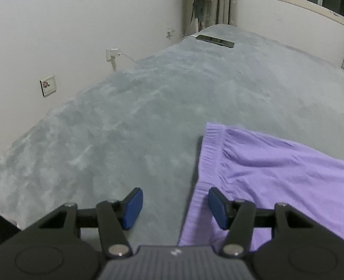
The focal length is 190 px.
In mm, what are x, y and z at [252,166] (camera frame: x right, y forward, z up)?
(95, 213, -31)

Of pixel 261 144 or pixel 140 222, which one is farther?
pixel 261 144

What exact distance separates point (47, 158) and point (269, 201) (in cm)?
25.6

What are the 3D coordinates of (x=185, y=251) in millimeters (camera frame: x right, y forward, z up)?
(5, 59, -39)

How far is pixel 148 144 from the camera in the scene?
231mm

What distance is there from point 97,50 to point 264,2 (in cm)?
193.3

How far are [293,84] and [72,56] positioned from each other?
1.057 metres

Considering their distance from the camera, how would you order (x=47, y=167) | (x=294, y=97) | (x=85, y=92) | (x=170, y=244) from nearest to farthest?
(x=170, y=244)
(x=47, y=167)
(x=85, y=92)
(x=294, y=97)

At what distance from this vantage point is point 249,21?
6.088 ft

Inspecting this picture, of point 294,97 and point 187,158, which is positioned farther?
point 294,97

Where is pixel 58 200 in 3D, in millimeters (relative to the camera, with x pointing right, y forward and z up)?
(-113, 161, -59)

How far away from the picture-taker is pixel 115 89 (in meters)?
0.333

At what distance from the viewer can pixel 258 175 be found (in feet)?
0.655

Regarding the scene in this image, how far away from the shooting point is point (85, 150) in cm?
21.5

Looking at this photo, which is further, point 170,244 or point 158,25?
point 158,25

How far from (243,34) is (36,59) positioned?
114.6 cm

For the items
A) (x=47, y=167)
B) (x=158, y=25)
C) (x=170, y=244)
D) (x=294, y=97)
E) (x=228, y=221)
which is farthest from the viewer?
(x=158, y=25)

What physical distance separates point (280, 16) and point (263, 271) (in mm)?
2503

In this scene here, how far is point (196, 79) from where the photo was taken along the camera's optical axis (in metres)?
0.390

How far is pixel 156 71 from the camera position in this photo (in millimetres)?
409

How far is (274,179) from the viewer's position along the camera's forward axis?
194 millimetres

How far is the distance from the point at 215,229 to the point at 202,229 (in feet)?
0.036

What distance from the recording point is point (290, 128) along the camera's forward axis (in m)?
0.277
